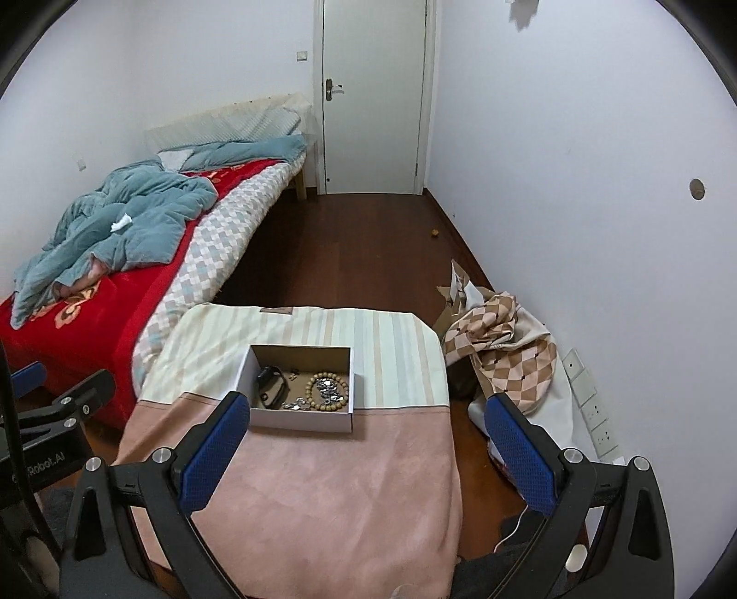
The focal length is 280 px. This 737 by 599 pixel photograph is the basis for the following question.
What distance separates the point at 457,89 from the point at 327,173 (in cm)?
128.8

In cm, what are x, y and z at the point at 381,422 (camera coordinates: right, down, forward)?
(2.3, 17.3, 42.7)

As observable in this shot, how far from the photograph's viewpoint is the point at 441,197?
6.417 feet

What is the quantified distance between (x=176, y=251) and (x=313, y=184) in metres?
1.817

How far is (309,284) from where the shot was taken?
1394mm

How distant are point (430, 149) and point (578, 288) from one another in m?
1.846

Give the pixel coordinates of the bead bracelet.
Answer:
(330,392)

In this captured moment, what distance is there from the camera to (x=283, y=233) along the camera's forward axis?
5.858 feet

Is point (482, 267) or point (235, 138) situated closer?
point (482, 267)

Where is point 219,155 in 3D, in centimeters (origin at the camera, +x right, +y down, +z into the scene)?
(-102.9, -110.7, 158.1)

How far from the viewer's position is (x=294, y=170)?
62.50 inches

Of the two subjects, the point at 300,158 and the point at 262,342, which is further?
the point at 300,158

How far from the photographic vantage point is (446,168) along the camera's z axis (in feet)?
5.741

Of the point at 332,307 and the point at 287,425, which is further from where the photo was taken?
the point at 332,307

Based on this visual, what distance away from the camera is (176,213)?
2.442 feet

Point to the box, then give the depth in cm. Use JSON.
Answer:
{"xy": [302, 419], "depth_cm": 38.1}

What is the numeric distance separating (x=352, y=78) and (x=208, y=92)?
3.878 ft

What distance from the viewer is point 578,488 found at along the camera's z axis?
5.0 centimetres

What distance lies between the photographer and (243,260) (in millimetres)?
1551
